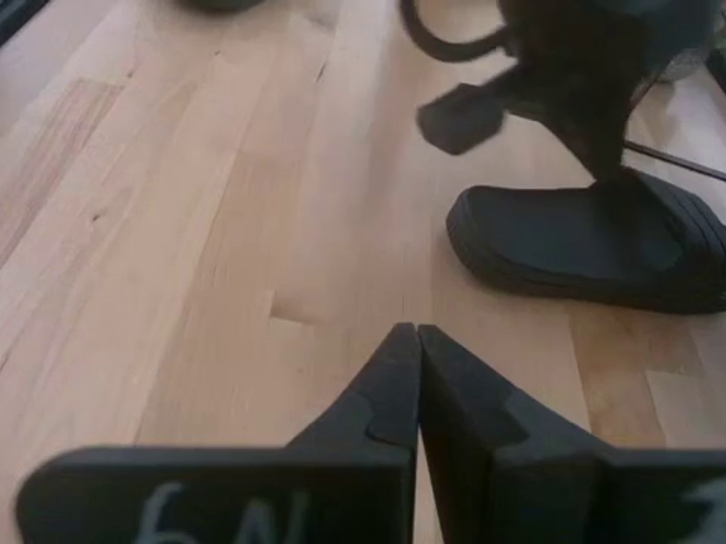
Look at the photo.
depth reading for pixel (244, 165) (centimetres):
34.4
pixel (546, 331) observed depth (centimetres):
31.0
pixel (404, 141)/pixel (15, 259) closer to camera:
pixel (15, 259)
Distance (pixel (575, 43), pixel (690, 182)) (centimetres):
29.1
pixel (173, 302) observed depth (centimetres):
27.0
far object pixel (575, 43) vs pixel (690, 182):
pixel (690, 182)
